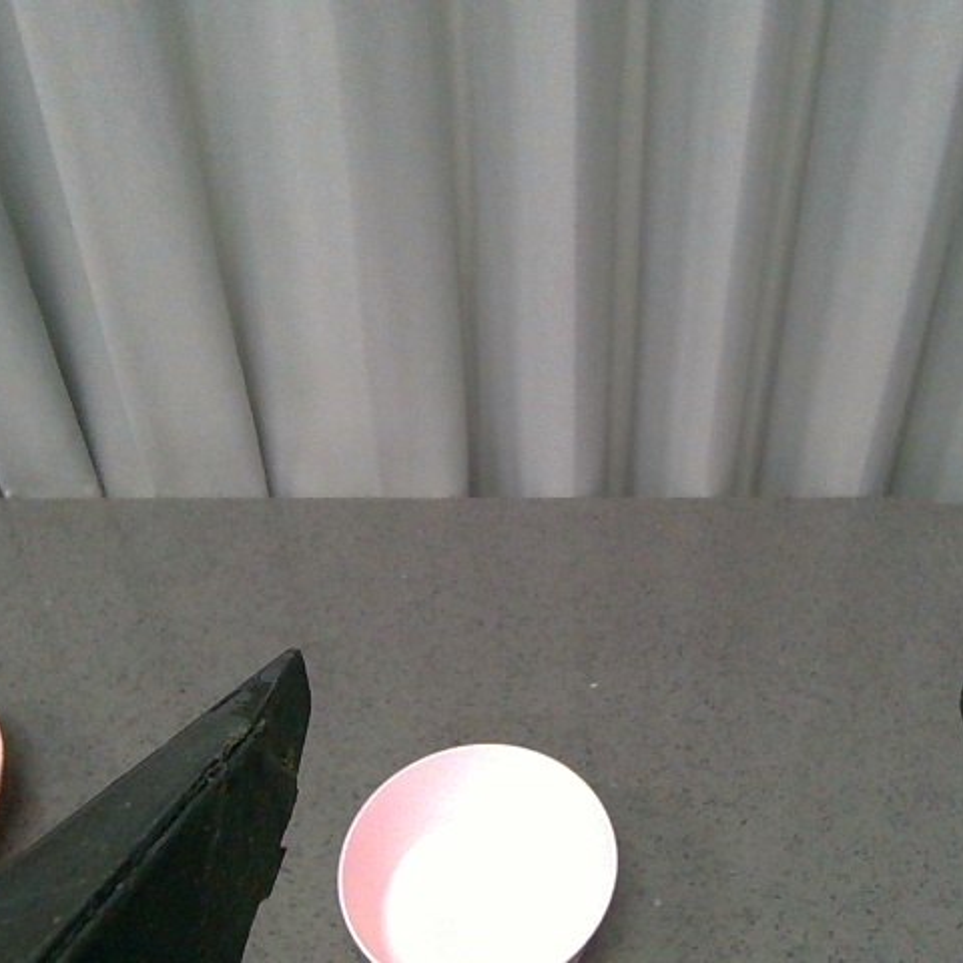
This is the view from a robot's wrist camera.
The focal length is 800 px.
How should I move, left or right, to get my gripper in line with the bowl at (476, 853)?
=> Confirmed: left.
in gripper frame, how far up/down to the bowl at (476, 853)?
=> It's 287 mm down.
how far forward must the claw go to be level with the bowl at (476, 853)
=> It's 178 mm.
